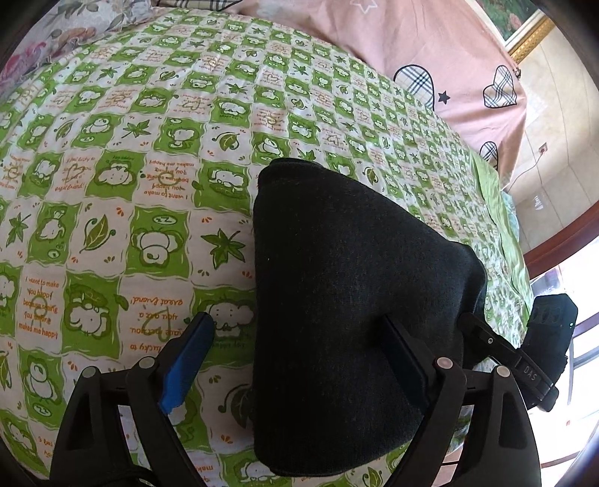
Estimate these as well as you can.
Operator: Point to a green-and-white checked bedsheet, then give the depth in inches.
Robot: (131, 169), 4.9 in
Operator: What's the depth of point (389, 345) in this frame?
Robot: Its depth is about 3.6 in.
Operator: Compare point (333, 160) with point (371, 276): which one is closer to the camera?
Robot: Pretty sure it's point (371, 276).
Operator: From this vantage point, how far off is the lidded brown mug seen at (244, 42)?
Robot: I'd need a view that shows the lidded brown mug, and this one doesn't.
